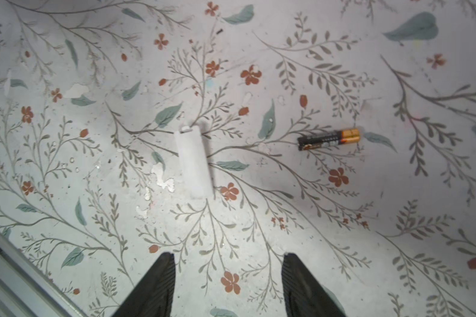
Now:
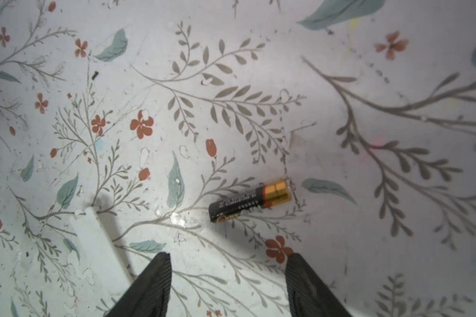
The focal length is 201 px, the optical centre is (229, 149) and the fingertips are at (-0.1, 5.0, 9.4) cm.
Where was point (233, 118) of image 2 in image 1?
[325, 84]
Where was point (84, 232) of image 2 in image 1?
[186, 144]
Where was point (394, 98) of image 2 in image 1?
[431, 92]
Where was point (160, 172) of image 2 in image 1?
[258, 112]
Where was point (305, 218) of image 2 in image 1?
[361, 158]
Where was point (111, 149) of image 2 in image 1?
[219, 88]
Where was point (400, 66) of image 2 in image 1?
[439, 73]
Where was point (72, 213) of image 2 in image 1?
[167, 132]
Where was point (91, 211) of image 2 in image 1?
[198, 128]
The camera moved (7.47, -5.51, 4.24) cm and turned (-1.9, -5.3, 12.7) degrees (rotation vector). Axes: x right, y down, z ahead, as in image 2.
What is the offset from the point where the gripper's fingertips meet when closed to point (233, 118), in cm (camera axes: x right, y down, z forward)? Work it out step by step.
In image 1: (325, 84)
Lens distortion: small
Corrected for the turn = (325, 84) rotated by (1.9, 5.3, -12.7) degrees = (331, 50)
Disparity in x = 331 - 233 = 98 px
Pixels from centre = 331 - 229 = 102 px
Depth = (focal length * move right - pixels from centre * move ahead) / disparity = (201 * 7.47 - 102 * 4.24) / 98 = (1501.47 - 432.48) / 98 = 1068.99 / 98 = 10.9 cm
Right of the camera = (x - centre x) * depth / focal length = (233 - 229) * 10.9 / 201 = 0.2 cm
Down from the camera = (y - centre y) * depth / focal length = (118 - 149) * 10.9 / 201 = -1.7 cm
From the fingertips = (right, down, depth) - fingertips = (0.2, -1.7, 10.9) - (-0.1, 5.0, 9.4) = (0.3, -6.7, 1.5) cm
Between the fingers? no
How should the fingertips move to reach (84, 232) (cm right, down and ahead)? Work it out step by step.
In image 1: (186, 144)
Lens distortion: small
Corrected for the turn = (186, 144) rotated by (1.9, 5.3, -12.7) degrees = (204, 145)
Disparity in x = 204 - 84 = 120 px
Pixels from centre = 204 - 229 = -25 px
Depth = (focal length * move right - pixels from centre * move ahead) / disparity = (201 * 7.47 - (-25) * 4.24) / 120 = (1501.47 - (-106)) / 120 = 1607.47 / 120 = 13.4 cm
Right of the camera ~ -9.6 cm
Down from the camera ~ 5.2 cm
From the fingertips = (right, down, depth) - fingertips = (-9.6, 5.2, 13.4) - (-0.1, 5.0, 9.4) = (-9.5, 0.2, 4.0) cm
Between the fingers? no
